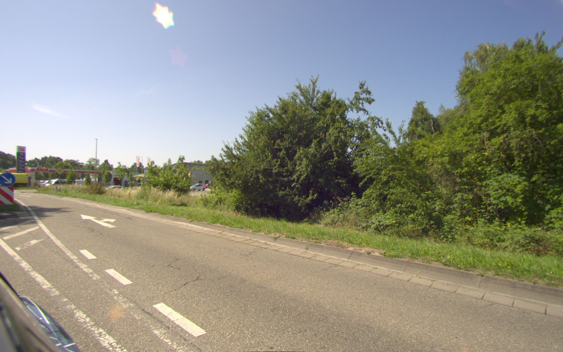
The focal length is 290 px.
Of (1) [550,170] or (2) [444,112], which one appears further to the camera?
(2) [444,112]

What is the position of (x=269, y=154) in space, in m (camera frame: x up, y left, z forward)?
(0.82, 0.32, 12.07)

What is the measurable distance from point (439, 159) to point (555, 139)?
3.01 meters

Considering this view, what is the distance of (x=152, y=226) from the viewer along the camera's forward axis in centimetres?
1038

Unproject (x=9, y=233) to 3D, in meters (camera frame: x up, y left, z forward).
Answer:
(-1.77, 8.29, 9.07)

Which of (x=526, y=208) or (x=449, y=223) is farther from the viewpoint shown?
(x=449, y=223)

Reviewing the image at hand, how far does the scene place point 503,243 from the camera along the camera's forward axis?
6872 millimetres

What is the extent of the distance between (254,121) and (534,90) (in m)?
9.72

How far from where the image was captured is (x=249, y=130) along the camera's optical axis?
1264 centimetres

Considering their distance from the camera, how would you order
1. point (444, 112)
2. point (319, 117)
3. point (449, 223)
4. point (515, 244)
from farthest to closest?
point (444, 112) > point (319, 117) > point (449, 223) > point (515, 244)

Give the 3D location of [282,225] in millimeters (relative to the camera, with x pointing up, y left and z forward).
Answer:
(-1976, -207, 11794)

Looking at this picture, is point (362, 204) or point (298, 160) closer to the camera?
point (362, 204)

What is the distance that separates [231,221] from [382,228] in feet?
17.8

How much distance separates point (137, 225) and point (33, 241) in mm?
2955

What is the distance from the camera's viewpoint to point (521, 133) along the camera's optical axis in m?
7.77

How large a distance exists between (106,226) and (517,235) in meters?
11.9

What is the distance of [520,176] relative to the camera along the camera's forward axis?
25.3ft

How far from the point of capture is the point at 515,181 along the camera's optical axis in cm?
755

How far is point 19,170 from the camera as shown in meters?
71.9

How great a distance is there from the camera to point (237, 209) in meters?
13.8

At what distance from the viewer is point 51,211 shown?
53.6 feet

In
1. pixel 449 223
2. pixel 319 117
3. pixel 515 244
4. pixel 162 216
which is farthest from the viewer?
pixel 319 117

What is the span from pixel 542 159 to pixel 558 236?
2356 mm
